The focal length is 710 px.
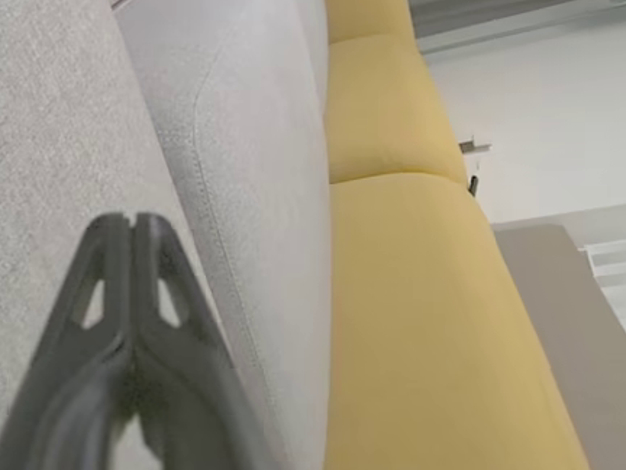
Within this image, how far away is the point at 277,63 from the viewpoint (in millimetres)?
1067

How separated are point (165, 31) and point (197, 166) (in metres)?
0.297

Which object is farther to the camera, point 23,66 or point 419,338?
point 419,338

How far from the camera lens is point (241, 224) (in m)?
0.707

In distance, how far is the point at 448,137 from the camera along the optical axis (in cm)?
202.0

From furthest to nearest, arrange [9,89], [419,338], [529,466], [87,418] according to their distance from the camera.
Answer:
[419,338] > [529,466] > [9,89] > [87,418]

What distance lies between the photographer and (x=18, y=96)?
0.220m

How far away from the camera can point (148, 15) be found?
0.976 metres

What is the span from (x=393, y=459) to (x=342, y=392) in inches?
5.88

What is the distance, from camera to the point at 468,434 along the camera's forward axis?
1.055 metres

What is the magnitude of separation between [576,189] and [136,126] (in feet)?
6.466

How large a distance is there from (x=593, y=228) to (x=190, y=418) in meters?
2.139

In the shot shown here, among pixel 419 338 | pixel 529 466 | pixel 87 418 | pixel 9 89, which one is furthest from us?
pixel 419 338

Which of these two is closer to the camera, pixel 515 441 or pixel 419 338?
pixel 515 441

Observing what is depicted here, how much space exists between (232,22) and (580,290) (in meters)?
1.192

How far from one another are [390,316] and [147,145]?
97.1 centimetres

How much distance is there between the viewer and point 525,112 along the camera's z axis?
2.694m

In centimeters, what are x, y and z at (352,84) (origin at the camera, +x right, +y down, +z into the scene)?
(12.2, -48.1, 234.1)

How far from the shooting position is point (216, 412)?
0.071m

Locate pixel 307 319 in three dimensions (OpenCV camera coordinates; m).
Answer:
(-0.009, 0.104, 0.918)

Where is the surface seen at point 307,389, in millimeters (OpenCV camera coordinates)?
(-9, 179, 869)

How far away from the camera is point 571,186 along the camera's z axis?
2.182 meters
